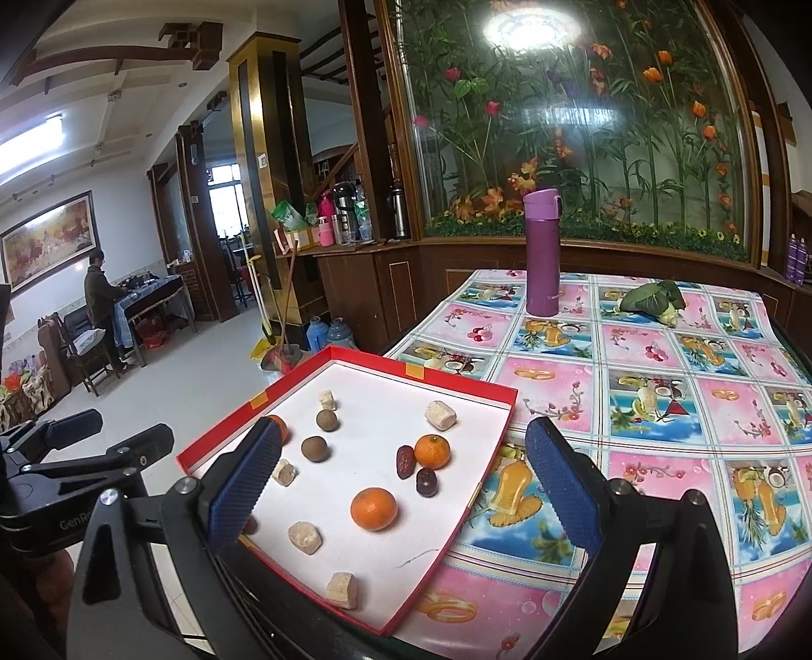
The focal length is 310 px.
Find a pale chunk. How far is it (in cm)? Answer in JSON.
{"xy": [441, 416], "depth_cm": 29.5}
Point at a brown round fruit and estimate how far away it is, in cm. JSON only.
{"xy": [314, 448], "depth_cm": 26.9}
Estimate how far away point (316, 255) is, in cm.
175.1
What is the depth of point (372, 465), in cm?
27.0
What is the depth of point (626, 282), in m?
0.550
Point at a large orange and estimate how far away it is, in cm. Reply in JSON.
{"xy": [373, 509], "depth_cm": 19.8}
